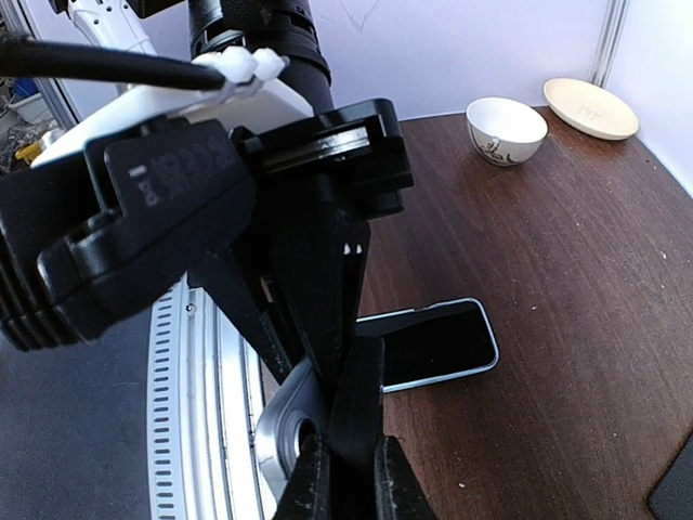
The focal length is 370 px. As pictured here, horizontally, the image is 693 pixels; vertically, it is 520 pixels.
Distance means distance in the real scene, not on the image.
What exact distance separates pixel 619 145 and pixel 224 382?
705 millimetres

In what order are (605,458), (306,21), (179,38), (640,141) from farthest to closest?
(640,141) → (179,38) → (605,458) → (306,21)

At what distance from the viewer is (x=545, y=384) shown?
1.001ft

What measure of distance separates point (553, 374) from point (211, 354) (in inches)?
13.51

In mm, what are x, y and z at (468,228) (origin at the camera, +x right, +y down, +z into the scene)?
(140, -35, 425)

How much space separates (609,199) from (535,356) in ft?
0.94

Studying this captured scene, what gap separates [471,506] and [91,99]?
0.73m

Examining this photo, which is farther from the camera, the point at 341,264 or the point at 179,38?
the point at 179,38

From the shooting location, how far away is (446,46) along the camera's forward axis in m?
0.54

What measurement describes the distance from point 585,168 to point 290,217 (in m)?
0.55

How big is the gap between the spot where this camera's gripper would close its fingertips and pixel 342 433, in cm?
1.7

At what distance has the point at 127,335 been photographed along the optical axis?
1.201ft

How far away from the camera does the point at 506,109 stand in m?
0.49

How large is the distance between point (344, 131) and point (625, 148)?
2.134 feet

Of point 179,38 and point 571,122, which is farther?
point 571,122

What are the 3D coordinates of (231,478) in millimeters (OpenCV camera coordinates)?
(-108, 197, 275)

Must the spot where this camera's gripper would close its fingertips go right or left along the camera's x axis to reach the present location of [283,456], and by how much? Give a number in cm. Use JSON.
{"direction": "left", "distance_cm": 1.9}

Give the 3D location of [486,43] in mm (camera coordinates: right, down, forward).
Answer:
(236, -373, 540)

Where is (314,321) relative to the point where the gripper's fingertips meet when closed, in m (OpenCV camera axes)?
(-0.013, -0.035, 0.018)

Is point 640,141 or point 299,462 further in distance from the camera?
point 640,141

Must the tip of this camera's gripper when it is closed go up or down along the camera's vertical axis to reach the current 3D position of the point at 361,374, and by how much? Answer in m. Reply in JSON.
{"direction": "up", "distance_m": 0.021}

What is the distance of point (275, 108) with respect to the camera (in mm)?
87

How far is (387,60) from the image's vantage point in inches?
21.29

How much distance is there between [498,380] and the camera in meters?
0.31

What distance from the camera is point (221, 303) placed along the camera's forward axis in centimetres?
11.7

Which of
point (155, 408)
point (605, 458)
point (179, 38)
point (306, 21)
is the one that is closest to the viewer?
point (306, 21)

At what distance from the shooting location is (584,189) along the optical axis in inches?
17.78
